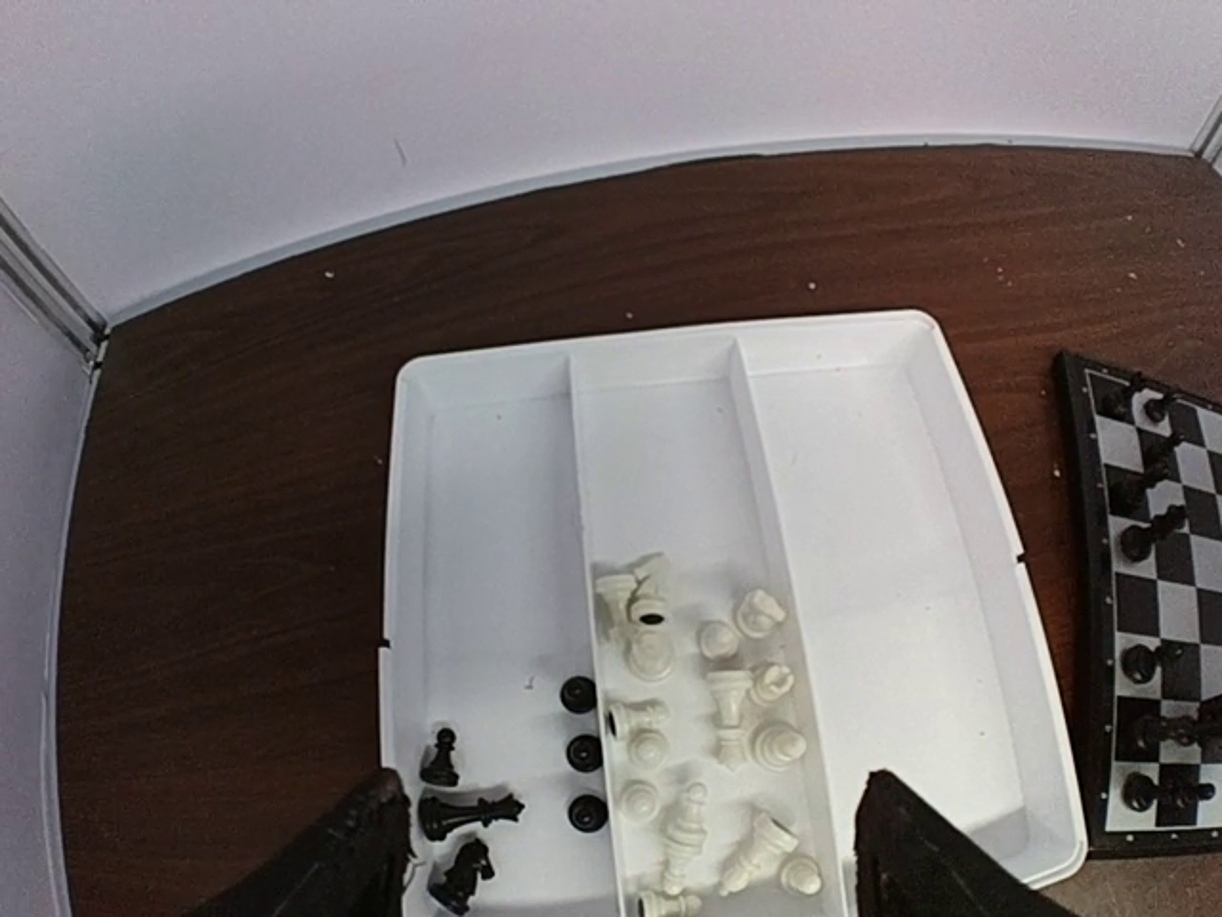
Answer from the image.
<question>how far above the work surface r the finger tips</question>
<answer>7 in</answer>
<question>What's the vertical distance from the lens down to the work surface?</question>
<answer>11 in</answer>
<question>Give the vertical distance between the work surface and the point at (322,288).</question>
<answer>0 in</answer>
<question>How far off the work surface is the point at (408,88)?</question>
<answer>3 in</answer>
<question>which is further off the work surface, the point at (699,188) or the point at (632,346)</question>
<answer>the point at (632,346)</answer>
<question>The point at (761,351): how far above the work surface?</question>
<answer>1 in</answer>
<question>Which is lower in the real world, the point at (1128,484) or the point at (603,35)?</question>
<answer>the point at (1128,484)</answer>
